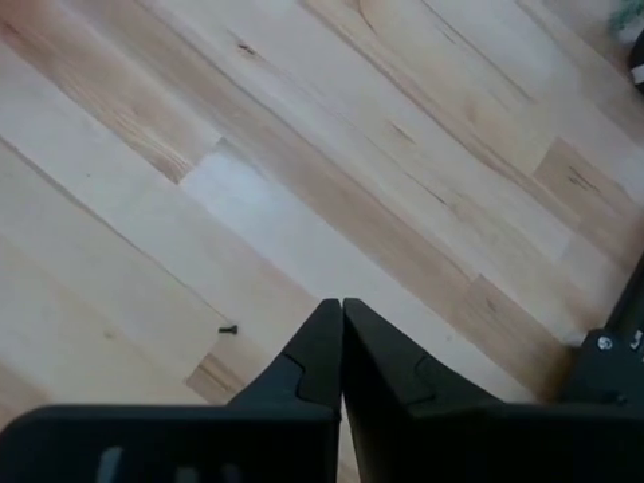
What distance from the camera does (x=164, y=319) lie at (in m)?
0.250

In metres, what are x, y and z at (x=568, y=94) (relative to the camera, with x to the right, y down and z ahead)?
(0.194, -0.116, 0.350)

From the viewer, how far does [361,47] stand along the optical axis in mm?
313

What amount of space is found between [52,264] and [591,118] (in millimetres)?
398

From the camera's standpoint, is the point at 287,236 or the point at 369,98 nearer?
the point at 287,236

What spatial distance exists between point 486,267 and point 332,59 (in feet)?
0.591

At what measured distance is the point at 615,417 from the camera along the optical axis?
36 mm

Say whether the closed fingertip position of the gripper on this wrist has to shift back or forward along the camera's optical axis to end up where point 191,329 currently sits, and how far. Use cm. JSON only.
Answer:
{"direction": "forward", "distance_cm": 14.3}

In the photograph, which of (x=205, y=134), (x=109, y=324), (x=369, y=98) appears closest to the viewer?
(x=109, y=324)

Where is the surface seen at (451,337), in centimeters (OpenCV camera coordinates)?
(8.5, 6.3, 29.1)

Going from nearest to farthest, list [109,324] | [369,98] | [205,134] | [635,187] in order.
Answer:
1. [109,324]
2. [205,134]
3. [369,98]
4. [635,187]

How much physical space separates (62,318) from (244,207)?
12.2 centimetres

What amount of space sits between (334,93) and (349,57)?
0.031 meters

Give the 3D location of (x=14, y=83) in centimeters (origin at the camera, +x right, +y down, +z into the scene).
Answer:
(-18.5, -9.4, 25.1)

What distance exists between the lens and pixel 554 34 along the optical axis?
358 millimetres

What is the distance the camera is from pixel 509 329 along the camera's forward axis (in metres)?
0.302

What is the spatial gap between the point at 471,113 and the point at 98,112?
0.839 feet

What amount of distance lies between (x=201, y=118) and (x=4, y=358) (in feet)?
0.584

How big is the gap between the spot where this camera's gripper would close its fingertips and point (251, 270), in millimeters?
165

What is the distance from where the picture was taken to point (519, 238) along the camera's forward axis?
0.317 meters

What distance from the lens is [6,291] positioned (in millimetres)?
232

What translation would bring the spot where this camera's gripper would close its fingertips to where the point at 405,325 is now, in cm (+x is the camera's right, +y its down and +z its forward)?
(4.8, 3.5, 17.6)

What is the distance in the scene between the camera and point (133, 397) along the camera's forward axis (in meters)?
0.239

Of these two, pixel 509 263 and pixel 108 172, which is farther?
pixel 509 263

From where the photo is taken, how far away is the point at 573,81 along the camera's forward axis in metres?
0.354

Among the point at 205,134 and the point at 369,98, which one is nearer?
the point at 205,134

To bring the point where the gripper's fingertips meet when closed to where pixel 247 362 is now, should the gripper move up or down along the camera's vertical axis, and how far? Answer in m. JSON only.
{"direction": "down", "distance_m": 0.053}
